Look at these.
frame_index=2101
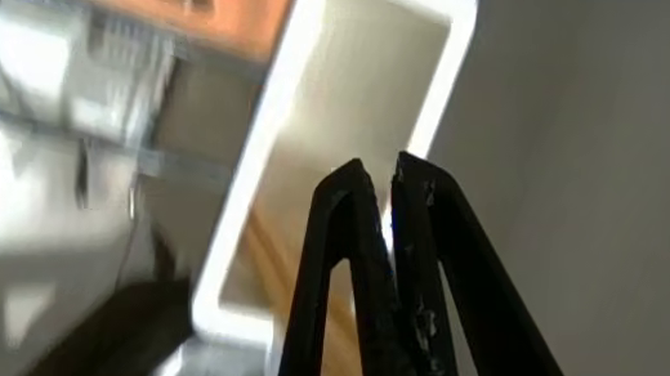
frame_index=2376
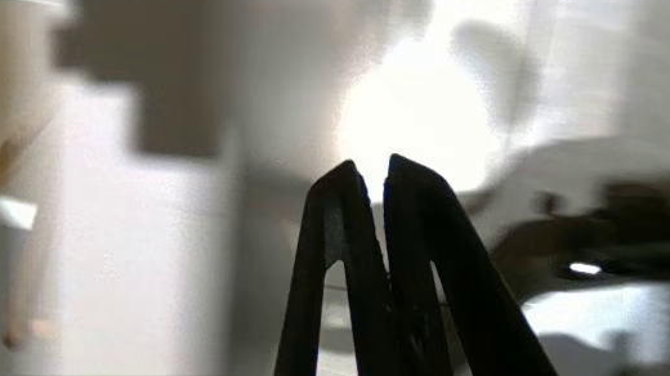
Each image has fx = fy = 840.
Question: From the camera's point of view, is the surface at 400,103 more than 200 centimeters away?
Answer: no

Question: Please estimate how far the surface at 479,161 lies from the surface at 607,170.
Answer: 13.6 centimeters

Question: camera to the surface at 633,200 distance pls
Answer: 90.8 centimeters

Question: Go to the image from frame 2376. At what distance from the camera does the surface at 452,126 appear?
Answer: 90.7 centimeters

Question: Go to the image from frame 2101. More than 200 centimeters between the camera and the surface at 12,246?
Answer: no

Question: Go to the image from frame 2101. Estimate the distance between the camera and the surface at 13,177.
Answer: 88.0 centimeters

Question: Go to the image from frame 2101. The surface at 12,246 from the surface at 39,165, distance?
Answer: 9.4 centimeters

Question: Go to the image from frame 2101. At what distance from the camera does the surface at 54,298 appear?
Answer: 92.0 centimeters

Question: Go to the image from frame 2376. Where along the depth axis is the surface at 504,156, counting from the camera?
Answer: 91.1 centimeters

